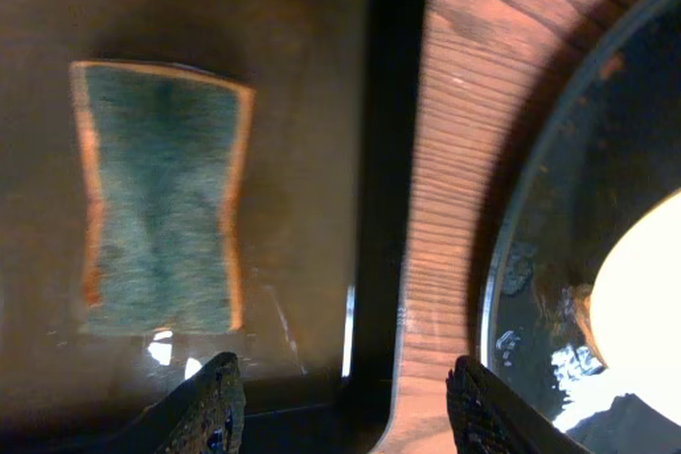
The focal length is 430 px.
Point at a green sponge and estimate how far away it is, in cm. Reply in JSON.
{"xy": [158, 197], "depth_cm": 14.0}
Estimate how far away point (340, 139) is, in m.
0.181
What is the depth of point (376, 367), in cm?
18.6
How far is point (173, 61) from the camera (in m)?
0.154
